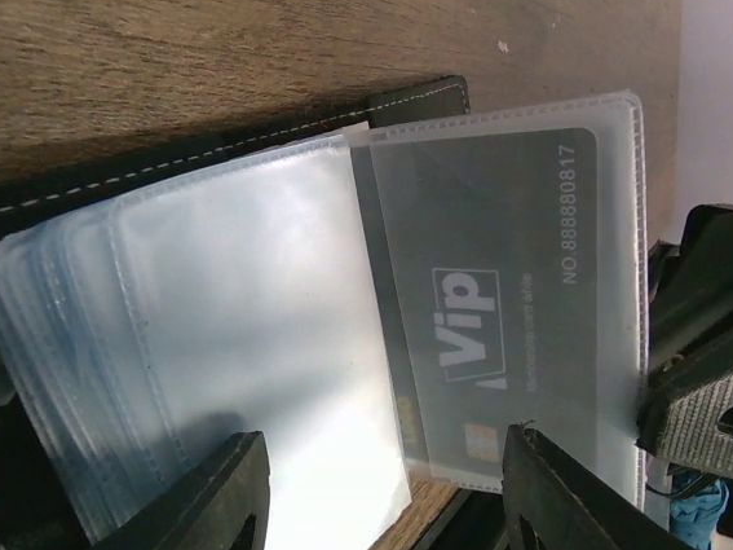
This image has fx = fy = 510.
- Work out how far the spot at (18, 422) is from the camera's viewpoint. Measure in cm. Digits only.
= 7
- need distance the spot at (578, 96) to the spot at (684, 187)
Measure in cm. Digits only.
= 44
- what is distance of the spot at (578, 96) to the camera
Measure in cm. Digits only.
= 27
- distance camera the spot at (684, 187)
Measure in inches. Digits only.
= 24
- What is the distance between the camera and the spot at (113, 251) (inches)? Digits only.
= 3
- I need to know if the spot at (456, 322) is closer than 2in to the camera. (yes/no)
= no
